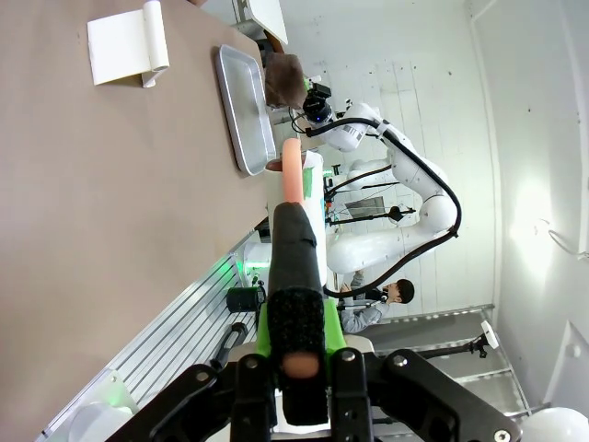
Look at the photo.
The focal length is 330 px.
What's the camera's distance to the cloth @ (x=285, y=79)?
A) 1581 mm
B) 790 mm
=> B) 790 mm
What's the camera's distance to the point at (x=585, y=185)?
A) 2953 mm
B) 1660 mm
=> B) 1660 mm
What's the camera's distance to the table @ (x=102, y=203)?
A) 200 mm
B) 382 mm
C) 1388 mm
D) 728 mm
=> B) 382 mm
What's the camera's distance to the point at (x=215, y=351)?
A) 1822 mm
B) 872 mm
=> B) 872 mm
What's the camera's distance to the point at (x=447, y=256)?
A) 5901 mm
B) 2802 mm
C) 4067 mm
=> C) 4067 mm
What's the camera's distance to the point at (x=322, y=364)?
A) 607 mm
B) 106 mm
C) 190 mm
D) 339 mm
=> B) 106 mm
